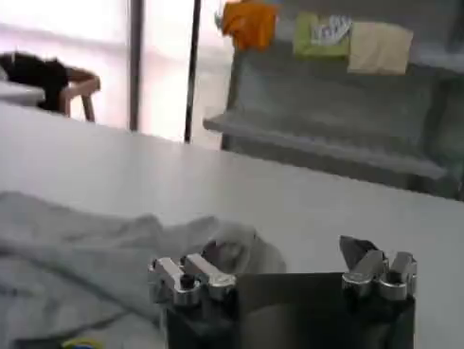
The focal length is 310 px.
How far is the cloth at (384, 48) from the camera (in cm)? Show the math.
Actual size ≈ 19.0 cm
Endpoints: (350, 46), (408, 51)
Apparent size = √((408 - 350)² + (51 - 46)²) = 58 px
Distance = focal length · actual size / apparent size = 310 · 19.0 / 58 = 101.6 cm
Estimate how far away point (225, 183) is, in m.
0.509
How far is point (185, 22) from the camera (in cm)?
172.0
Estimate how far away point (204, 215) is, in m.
0.398
